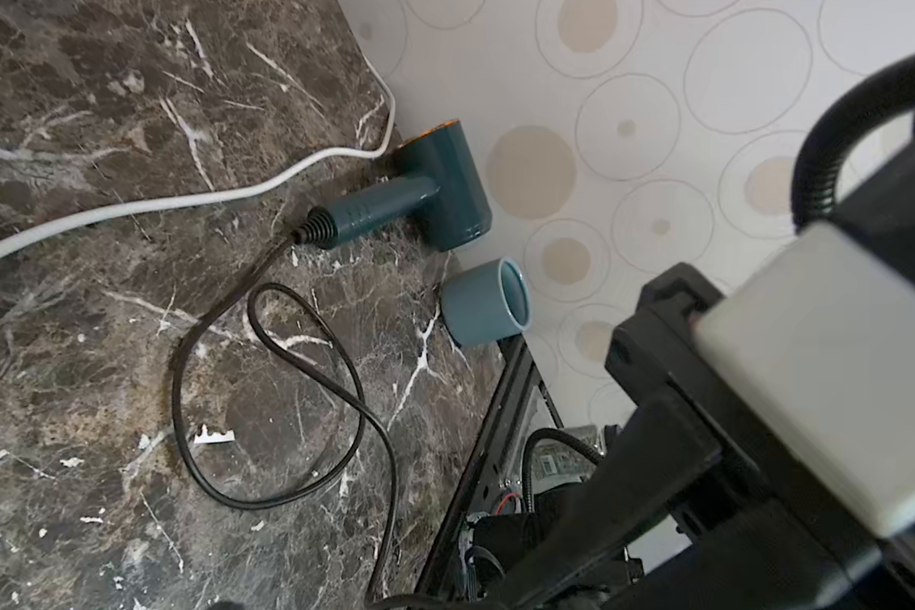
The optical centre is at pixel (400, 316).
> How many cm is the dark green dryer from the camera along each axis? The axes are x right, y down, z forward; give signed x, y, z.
[3.7, -12.0, 53.3]
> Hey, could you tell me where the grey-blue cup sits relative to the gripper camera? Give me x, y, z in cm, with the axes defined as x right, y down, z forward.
[9.0, -1.7, 54.7]
